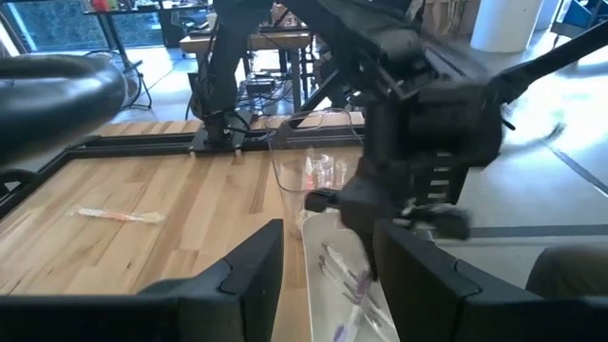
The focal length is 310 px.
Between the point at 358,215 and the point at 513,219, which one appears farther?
the point at 513,219

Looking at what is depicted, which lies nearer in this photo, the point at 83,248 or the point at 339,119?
the point at 83,248

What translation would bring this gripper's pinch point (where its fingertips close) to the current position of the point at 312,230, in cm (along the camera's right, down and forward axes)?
(-0.2, 5.9, 31.7)

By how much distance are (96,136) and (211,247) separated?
535 millimetres

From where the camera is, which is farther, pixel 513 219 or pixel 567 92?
pixel 567 92

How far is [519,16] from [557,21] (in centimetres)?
48.2

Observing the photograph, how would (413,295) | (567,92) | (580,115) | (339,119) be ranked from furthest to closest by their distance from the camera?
(567,92) → (580,115) → (339,119) → (413,295)

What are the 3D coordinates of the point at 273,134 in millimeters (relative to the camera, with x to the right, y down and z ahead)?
(-77, -93, 727)

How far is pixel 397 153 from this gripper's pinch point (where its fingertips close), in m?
0.213

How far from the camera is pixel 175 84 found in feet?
11.799

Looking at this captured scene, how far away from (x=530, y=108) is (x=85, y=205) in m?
3.444

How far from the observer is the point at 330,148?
703 millimetres

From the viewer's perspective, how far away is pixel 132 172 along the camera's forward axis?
0.679 m

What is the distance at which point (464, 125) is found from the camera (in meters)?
0.256

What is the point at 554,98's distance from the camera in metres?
3.009

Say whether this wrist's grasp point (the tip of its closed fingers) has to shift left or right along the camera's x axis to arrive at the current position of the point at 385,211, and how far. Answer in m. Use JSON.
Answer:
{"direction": "right", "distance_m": 0.061}

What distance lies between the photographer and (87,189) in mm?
632

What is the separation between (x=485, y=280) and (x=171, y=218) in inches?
22.14

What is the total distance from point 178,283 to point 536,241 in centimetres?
179.6

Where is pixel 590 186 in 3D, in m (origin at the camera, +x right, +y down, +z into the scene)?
(1.769, 0.079, 1.892)

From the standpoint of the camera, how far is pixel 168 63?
4106 millimetres

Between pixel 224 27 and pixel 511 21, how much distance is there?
449.5cm

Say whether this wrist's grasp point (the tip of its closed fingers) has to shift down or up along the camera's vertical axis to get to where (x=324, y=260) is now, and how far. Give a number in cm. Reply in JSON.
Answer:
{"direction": "down", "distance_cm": 10.1}

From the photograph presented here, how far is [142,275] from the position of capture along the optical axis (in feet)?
1.470

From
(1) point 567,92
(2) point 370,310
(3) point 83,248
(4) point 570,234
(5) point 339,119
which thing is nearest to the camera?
(2) point 370,310

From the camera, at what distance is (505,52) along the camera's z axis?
3950mm

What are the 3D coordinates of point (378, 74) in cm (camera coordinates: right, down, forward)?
(6.7, -9.1, 28.3)
